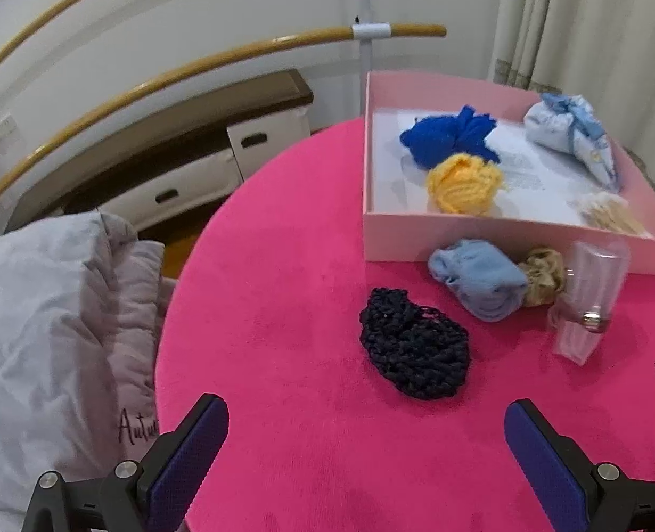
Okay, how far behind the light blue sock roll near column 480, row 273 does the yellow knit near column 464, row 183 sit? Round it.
4 cm
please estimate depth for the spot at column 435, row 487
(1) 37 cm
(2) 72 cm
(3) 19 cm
(3)
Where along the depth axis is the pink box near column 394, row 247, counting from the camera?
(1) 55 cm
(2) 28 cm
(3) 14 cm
(2)
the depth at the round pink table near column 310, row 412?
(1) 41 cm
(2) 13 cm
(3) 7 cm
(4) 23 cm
(4)
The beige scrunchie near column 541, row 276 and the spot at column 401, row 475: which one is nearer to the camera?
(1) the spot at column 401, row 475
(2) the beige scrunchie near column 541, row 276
(1)
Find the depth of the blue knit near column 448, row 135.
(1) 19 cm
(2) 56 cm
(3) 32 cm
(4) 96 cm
(3)
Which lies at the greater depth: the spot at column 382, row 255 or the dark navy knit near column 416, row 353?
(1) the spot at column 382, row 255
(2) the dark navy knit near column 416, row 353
(1)
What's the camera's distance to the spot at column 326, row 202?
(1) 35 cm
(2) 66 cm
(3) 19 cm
(1)
